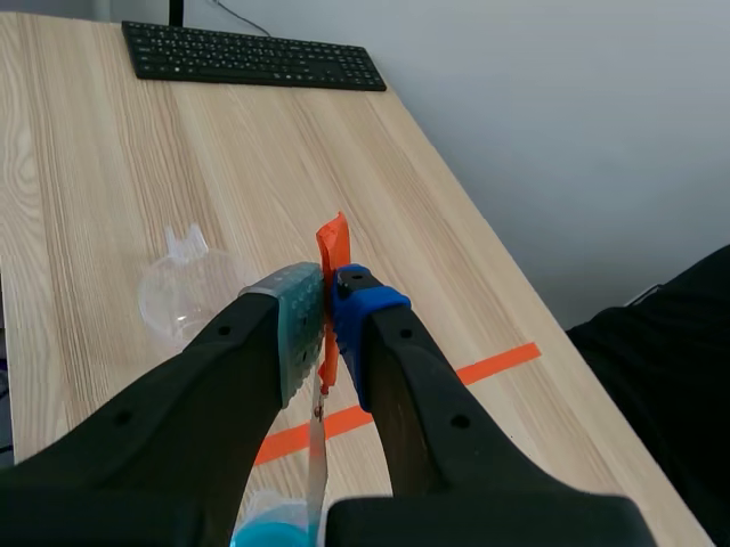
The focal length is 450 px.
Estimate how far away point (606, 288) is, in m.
1.092
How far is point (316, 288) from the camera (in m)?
0.121
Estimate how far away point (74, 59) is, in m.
0.580
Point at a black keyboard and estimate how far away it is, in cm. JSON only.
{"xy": [252, 55], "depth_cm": 70.1}
